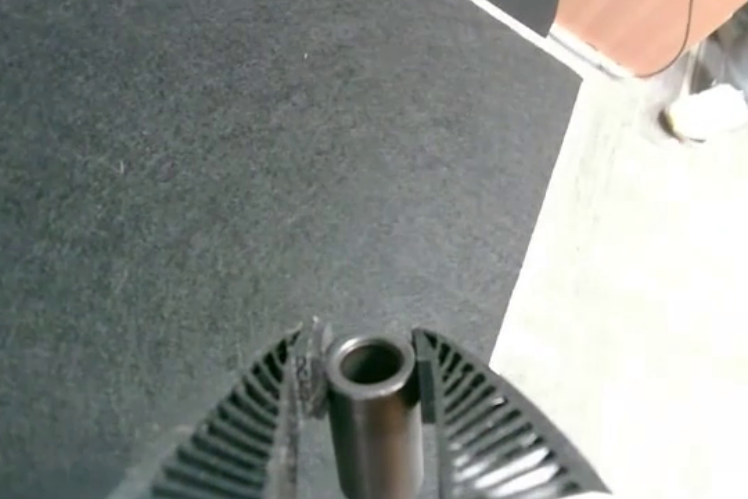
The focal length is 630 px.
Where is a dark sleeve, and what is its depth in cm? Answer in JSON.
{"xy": [374, 426], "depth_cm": 12.0}
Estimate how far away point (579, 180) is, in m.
1.222
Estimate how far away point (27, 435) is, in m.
0.209
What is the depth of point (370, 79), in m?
0.304
